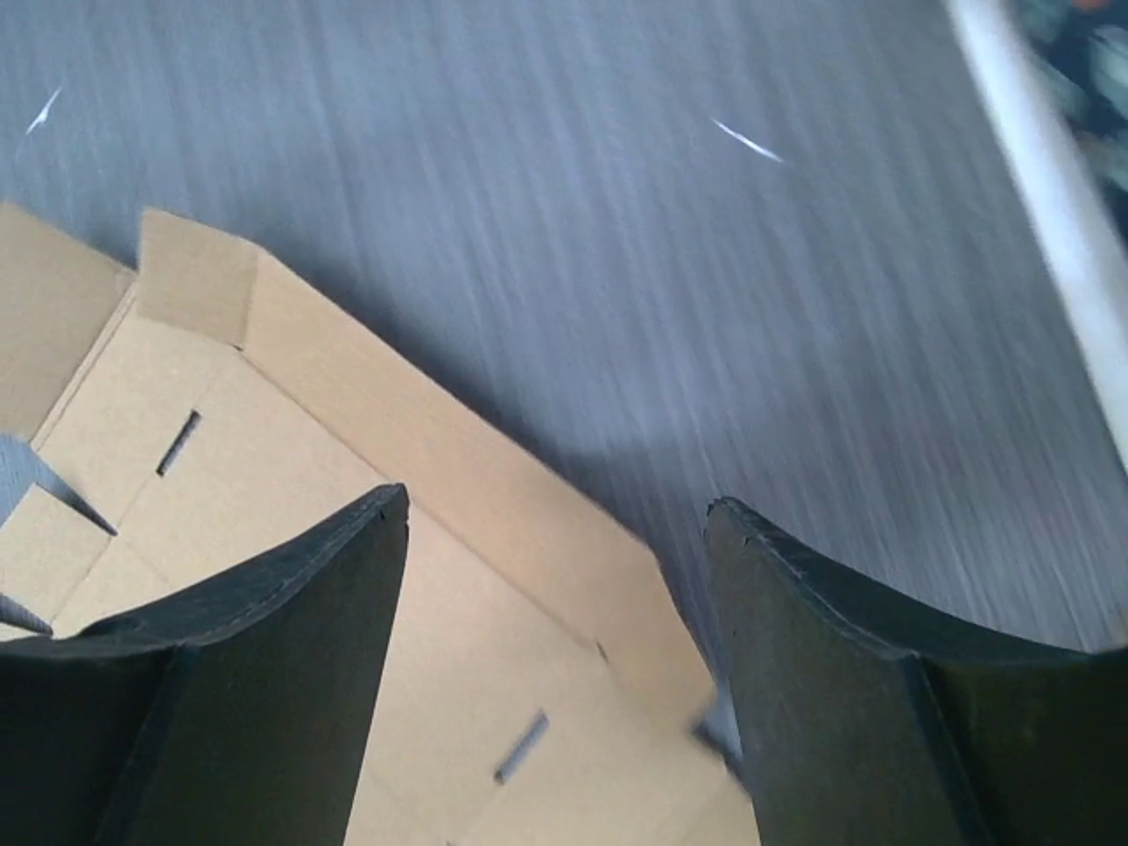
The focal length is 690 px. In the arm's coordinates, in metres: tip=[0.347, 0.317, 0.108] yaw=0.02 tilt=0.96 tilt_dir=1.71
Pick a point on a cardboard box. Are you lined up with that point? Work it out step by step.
Cardboard box: at (198, 392)
Spot straight below the gripper: (602, 494)
Gap right in the image ≈ -0.162 m
Gap up in the image ≈ 0.037 m
Image right, in the arm's axes = (cos(yaw), sin(yaw)) = (cos(0.02), sin(0.02)) = (1.000, 0.020)
Image up, in the arm's axes = (-sin(yaw), cos(yaw)) = (-0.020, 1.000)
Move = gap right × image right + gap up × image up = -0.162 × (1.000, 0.020) + 0.037 × (-0.020, 1.000) = (-0.163, 0.034) m
Goal = tip + move = (0.347, 0.317) + (-0.163, 0.034) = (0.184, 0.351) m
Distance to move = √((-0.163)² + 0.034²) = 0.167 m
Lined up (within 0.02 m)? 0.167 ≥ 0.02, so no
